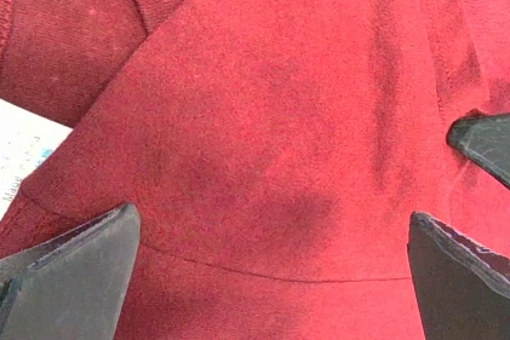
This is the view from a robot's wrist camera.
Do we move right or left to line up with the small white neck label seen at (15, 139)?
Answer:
left
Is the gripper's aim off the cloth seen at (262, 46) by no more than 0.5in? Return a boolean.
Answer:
false
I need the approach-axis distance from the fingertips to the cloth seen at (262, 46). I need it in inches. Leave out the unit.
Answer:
2.3
